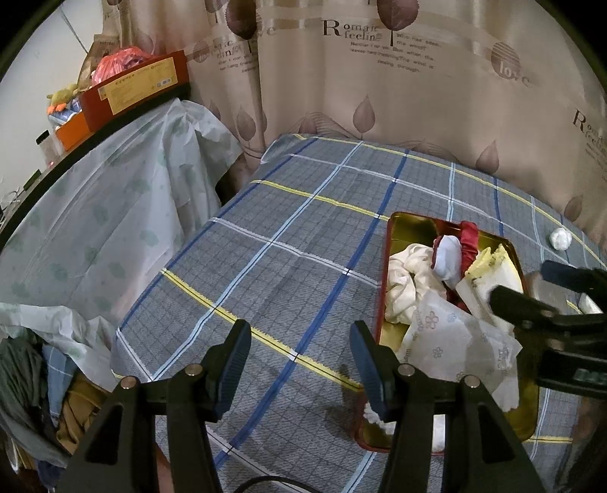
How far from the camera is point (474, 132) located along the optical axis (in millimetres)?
304

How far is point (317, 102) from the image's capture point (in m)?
0.449

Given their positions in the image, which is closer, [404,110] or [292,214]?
[292,214]

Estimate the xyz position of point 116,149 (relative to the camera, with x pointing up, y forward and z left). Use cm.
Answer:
(29.6, 42.0, 48.5)

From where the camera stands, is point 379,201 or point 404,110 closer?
point 379,201

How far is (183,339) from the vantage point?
0.215m

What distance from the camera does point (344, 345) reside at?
0.203m

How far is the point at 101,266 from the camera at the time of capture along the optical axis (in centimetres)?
48.9

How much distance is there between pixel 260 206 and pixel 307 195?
74 millimetres

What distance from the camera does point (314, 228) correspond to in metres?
0.303

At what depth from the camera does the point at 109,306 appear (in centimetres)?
53.0

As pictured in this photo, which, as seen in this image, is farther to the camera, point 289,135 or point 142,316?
point 289,135

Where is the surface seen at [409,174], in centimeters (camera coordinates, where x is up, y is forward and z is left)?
(15.8, 36.9, -20.1)

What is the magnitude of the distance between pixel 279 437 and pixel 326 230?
24.2 cm

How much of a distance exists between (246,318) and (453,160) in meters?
0.489

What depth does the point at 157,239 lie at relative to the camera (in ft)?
1.980

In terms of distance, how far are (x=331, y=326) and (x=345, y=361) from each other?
0.123 ft

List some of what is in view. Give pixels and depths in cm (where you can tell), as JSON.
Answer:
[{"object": "sock", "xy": [448, 258], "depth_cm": 17.4}, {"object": "yellow-edged white sponge", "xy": [480, 282], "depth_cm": 13.6}, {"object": "white wad", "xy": [560, 239]}, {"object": "gold-lined red tin tray", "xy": [410, 223], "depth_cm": 24.7}]
